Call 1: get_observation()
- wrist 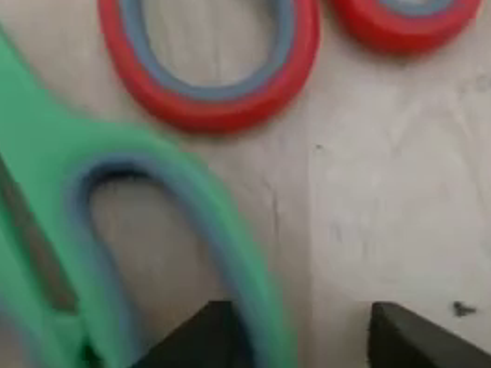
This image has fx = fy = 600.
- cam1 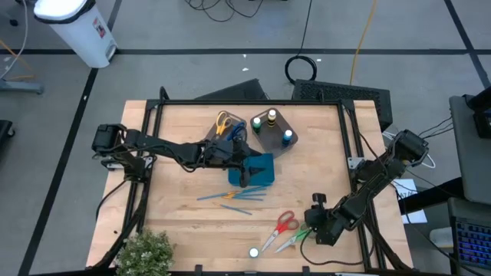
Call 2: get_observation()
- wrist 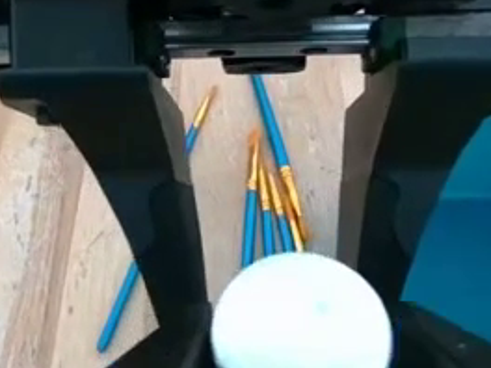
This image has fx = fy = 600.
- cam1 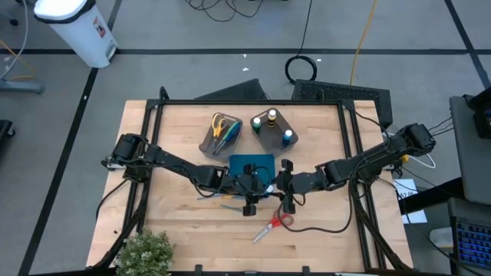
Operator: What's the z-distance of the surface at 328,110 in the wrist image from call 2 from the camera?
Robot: 345 millimetres.
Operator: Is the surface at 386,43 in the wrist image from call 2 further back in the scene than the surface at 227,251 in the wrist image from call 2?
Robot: No.
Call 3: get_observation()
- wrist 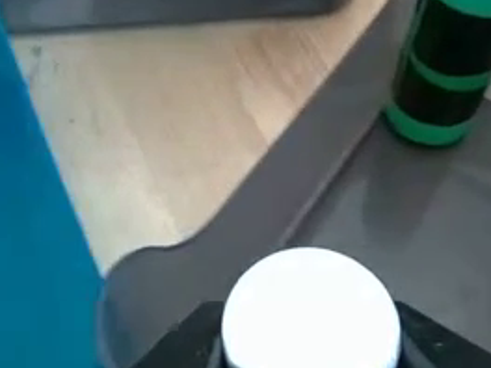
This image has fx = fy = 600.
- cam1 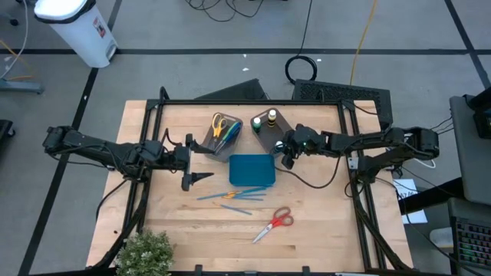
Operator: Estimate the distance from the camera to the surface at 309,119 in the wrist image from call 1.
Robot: 109 millimetres.
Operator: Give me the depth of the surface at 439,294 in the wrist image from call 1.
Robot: 106 millimetres.
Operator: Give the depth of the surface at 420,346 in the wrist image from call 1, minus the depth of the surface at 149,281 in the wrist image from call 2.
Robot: -40 millimetres.
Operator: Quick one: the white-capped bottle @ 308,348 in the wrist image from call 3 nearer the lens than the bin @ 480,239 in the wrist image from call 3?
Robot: Yes.
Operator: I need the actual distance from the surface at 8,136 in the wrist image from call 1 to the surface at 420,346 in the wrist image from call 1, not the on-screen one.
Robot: 73 millimetres.
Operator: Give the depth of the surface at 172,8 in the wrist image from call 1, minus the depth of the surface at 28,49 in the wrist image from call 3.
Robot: -159 millimetres.
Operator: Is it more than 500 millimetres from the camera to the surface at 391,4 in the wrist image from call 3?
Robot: No.
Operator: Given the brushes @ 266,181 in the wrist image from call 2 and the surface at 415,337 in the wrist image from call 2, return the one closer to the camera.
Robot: The surface at 415,337 in the wrist image from call 2.
